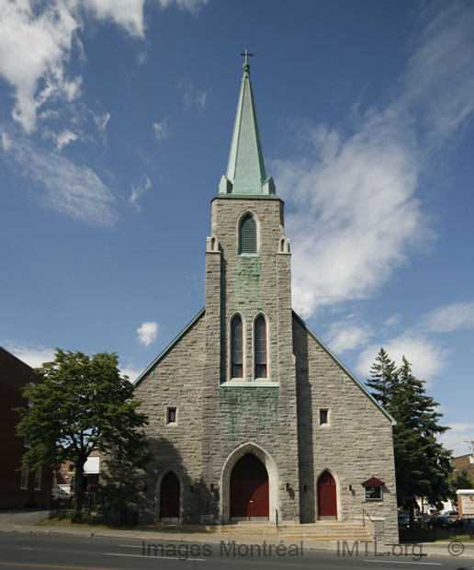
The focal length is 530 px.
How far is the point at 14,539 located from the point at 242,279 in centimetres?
1513

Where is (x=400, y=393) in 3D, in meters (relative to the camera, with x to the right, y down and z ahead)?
(10.90, 7.28, 35.72)

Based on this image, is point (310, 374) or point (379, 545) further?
point (310, 374)

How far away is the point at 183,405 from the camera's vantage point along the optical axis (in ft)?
84.3

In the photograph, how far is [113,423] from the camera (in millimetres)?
22266

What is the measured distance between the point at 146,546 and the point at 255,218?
17.0 m

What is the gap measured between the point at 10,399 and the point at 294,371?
65.1 ft

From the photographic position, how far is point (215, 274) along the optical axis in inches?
1067

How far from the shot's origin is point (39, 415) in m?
21.8

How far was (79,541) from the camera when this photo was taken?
17562mm

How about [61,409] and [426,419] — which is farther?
[426,419]

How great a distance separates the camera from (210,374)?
25.4 metres

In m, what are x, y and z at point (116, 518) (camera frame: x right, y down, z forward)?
(-5.18, 10.03, 22.92)

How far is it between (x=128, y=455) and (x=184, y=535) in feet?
14.2

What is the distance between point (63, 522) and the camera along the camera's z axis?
72.3ft

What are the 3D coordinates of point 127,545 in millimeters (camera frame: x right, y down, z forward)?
(-3511, 8330, 17094)

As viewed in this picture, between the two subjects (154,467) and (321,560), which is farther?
(154,467)

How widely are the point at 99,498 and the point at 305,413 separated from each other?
10.1 meters

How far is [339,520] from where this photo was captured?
24.3m

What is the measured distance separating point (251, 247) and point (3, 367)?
18114mm

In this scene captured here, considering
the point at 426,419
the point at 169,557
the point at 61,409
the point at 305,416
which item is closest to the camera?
the point at 169,557

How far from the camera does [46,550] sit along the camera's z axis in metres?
14.9

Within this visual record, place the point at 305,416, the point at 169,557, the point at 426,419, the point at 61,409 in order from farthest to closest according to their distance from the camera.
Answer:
1. the point at 426,419
2. the point at 305,416
3. the point at 61,409
4. the point at 169,557
